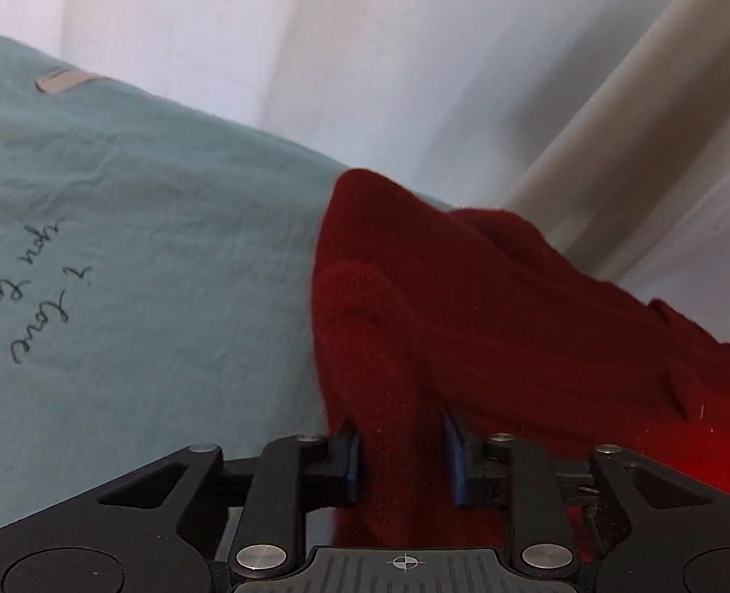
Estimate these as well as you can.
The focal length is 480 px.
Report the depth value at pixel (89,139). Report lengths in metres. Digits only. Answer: 0.256
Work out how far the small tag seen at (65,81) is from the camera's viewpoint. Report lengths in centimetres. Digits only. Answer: 28.5
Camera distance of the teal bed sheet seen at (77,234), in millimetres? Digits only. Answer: 219
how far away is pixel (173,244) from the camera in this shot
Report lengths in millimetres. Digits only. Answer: 237
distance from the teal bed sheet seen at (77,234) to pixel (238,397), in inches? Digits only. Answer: 4.8
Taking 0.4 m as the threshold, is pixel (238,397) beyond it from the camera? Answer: no
